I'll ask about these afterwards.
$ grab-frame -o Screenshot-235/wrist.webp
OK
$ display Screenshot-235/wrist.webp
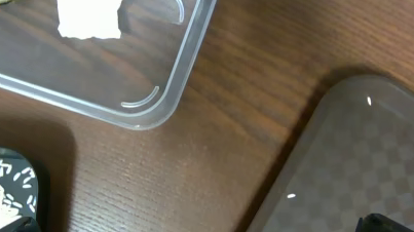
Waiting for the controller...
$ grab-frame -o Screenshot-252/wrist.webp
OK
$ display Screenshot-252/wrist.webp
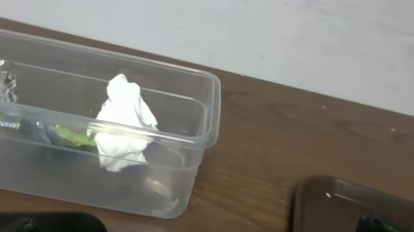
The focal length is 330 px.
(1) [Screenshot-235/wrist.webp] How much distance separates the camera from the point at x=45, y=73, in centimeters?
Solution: approximately 24.9 cm
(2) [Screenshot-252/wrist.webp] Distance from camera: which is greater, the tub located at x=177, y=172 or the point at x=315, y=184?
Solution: the point at x=315, y=184
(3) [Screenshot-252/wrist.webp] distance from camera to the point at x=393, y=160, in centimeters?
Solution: approximately 47.3 cm
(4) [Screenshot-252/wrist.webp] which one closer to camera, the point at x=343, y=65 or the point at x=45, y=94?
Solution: the point at x=45, y=94
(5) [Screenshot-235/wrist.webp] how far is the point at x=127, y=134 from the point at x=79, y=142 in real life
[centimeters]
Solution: approximately 3.6 cm
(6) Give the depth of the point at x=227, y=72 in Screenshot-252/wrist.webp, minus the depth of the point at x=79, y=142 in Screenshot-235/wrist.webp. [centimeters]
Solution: 37.2 cm
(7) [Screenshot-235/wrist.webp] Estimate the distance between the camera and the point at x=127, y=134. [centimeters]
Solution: approximately 25.2 cm
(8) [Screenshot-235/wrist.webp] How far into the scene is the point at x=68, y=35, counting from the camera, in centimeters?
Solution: approximately 24.4 cm
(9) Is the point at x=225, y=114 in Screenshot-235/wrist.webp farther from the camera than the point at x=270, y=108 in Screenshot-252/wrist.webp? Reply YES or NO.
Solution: NO
